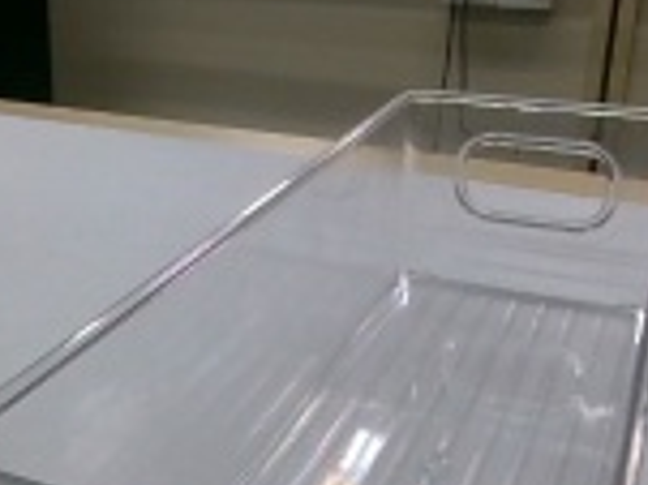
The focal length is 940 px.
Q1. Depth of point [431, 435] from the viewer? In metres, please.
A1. 0.27

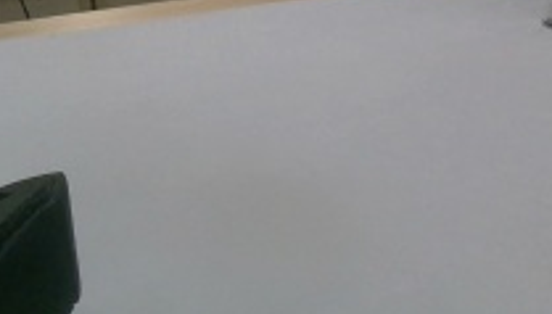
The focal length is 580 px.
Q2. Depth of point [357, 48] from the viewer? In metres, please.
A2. 0.40

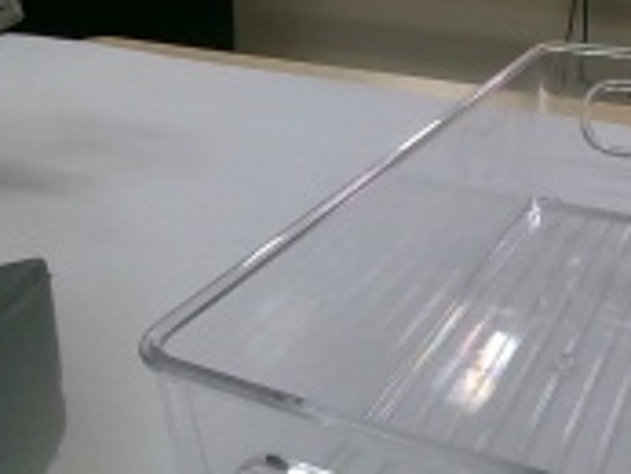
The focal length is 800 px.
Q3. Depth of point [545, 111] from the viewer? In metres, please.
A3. 0.34

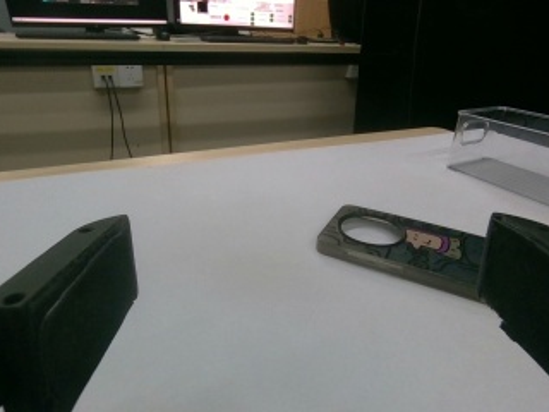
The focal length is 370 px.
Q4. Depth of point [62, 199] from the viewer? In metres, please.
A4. 0.35

